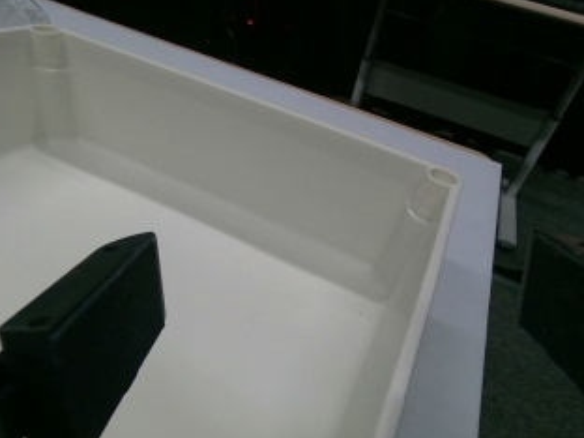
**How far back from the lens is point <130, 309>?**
8 centimetres

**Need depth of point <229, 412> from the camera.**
18 centimetres

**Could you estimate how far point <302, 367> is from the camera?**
20 centimetres

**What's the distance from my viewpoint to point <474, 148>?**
229 centimetres

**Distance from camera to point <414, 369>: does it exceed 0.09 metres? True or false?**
true

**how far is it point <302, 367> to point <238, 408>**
4 centimetres

